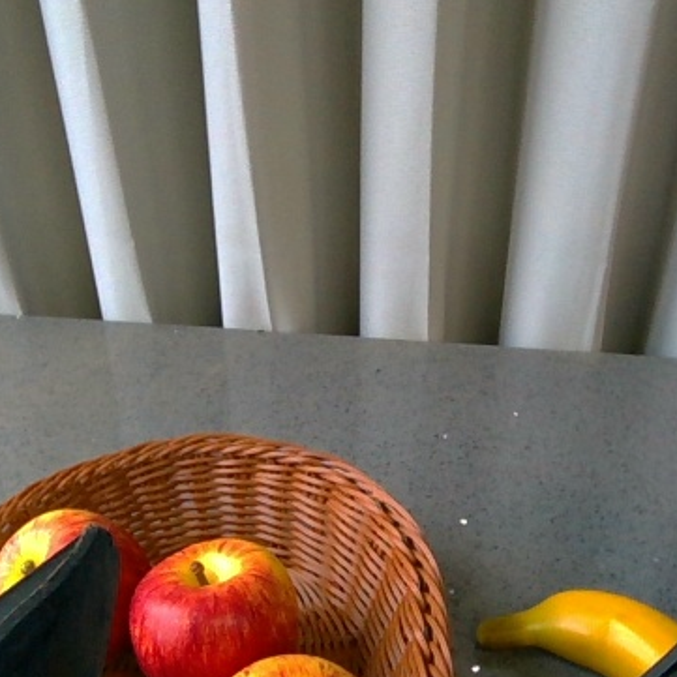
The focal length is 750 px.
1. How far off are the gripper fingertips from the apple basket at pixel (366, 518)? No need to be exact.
about 0.28 m
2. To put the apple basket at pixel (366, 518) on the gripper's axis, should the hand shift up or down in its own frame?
down
